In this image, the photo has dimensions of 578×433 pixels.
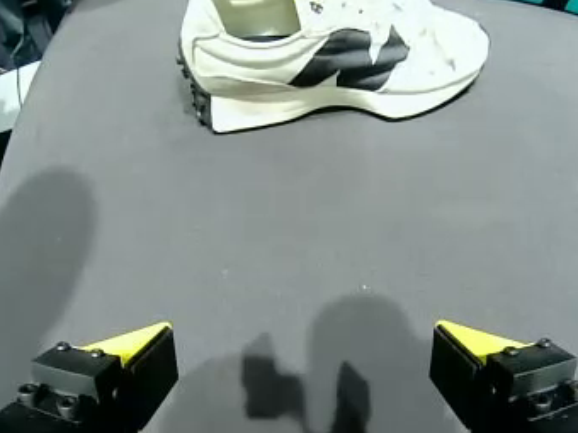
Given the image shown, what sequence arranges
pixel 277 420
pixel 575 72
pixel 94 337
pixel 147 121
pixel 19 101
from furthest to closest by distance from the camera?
pixel 19 101 → pixel 575 72 → pixel 147 121 → pixel 94 337 → pixel 277 420

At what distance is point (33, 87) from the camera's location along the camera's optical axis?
0.345 m

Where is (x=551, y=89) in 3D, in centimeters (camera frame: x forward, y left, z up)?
(32.4, -31.0, 14.8)

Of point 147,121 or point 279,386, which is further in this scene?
point 147,121

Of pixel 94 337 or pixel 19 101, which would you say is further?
pixel 19 101

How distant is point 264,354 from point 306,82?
201 millimetres

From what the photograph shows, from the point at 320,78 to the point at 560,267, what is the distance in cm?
25.9

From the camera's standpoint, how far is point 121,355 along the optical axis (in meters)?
0.078

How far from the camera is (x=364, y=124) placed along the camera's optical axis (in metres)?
0.303

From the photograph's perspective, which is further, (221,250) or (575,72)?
(575,72)

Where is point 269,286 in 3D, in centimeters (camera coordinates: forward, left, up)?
(25.1, 1.4, -4.9)

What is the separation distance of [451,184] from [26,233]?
38.1 centimetres

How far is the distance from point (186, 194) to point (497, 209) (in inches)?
10.15

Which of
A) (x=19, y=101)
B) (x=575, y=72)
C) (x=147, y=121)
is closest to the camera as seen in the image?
(x=147, y=121)

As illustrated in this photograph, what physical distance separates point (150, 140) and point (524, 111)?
37.5cm

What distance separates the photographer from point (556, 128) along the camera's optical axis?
11.86 inches

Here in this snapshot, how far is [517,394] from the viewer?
0.062m

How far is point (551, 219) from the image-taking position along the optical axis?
0.857ft

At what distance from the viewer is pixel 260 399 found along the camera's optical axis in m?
0.219

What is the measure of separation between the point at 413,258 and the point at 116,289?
0.226m

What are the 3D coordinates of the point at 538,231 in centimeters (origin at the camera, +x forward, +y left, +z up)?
(25.8, -21.4, -1.6)

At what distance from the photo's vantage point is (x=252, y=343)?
9.25 inches

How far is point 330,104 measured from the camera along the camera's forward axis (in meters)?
0.297
